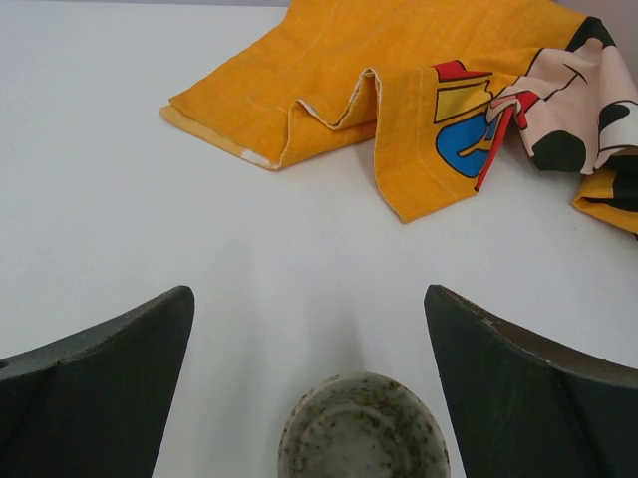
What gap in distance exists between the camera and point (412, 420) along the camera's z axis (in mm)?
179

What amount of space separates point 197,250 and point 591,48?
0.336m

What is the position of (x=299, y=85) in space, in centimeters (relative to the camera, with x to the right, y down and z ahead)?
(-1.7, -13.7, 33.9)

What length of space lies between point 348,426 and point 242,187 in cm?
17.6

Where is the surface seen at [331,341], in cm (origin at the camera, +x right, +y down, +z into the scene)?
(0.7, 5.8, 22.8)

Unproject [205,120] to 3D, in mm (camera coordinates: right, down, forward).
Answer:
(-92, -99, 317)

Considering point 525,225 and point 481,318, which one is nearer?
point 481,318

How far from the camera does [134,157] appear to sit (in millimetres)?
295

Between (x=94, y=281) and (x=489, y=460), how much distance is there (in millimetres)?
231

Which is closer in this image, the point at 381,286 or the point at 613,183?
the point at 381,286

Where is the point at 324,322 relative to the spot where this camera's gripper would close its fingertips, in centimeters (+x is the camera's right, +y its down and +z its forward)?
(0.7, 2.8, 8.5)

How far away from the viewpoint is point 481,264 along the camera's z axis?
0.867 ft

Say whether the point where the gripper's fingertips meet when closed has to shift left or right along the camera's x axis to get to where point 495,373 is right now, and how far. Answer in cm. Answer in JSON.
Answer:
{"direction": "right", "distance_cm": 4.7}

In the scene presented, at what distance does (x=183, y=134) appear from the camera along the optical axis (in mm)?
313

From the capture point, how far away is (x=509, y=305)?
249 millimetres

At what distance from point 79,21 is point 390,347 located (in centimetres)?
43.6

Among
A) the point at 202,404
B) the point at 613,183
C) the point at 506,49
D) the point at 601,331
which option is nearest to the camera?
the point at 202,404

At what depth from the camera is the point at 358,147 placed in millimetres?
317

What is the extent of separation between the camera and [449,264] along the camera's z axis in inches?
10.33

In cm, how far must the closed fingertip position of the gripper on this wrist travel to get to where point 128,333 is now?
6.8

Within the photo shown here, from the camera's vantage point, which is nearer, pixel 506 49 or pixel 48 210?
pixel 48 210

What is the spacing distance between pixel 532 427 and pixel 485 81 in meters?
0.321

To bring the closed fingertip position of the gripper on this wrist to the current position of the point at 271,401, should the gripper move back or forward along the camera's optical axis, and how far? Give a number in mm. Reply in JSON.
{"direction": "forward", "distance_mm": 58}

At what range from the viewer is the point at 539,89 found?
32.7 cm

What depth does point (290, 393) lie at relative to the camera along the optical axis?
0.688ft

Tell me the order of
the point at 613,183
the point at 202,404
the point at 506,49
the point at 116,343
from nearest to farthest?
the point at 116,343
the point at 202,404
the point at 613,183
the point at 506,49

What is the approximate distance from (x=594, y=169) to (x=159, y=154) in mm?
321
